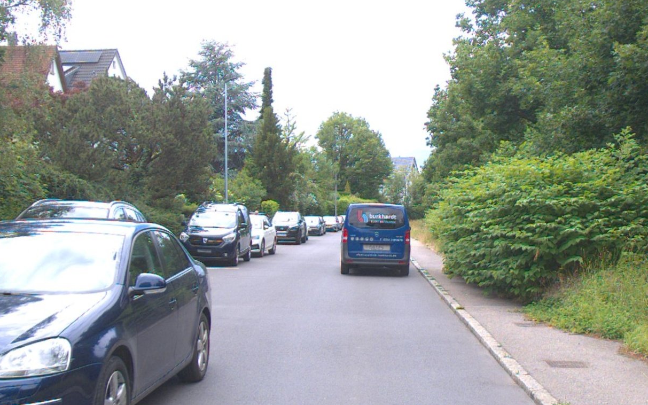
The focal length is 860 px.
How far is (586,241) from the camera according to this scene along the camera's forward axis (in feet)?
44.7

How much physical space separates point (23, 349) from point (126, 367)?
64 cm

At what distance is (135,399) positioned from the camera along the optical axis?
597cm

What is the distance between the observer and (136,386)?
5972 mm

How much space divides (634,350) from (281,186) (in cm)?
6143

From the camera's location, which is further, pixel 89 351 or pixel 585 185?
pixel 585 185

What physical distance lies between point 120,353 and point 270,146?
63.8 m

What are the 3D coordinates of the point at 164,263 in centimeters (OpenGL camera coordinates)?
(-135, -50, -748)

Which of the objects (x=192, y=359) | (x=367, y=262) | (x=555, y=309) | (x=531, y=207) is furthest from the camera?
(x=367, y=262)

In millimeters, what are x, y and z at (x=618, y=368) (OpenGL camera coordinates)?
(2966, -1599, -8457)

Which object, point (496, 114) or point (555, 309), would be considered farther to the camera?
point (496, 114)

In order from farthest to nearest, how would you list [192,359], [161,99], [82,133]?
[161,99] > [82,133] > [192,359]

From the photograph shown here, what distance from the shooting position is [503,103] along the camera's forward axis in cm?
2738

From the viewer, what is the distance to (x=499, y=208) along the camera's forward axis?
48.7 ft

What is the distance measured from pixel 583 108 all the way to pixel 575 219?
6.98 metres

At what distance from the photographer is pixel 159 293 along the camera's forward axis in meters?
6.68

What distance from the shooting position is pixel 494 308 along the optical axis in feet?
46.6

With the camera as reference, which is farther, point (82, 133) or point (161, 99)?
point (161, 99)

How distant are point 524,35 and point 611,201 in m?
16.5

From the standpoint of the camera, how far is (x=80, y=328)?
5.57 meters

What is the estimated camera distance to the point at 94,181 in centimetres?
2689

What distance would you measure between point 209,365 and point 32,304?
2.74 metres

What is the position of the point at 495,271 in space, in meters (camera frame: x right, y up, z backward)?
(2.95, -1.13, -14.64)
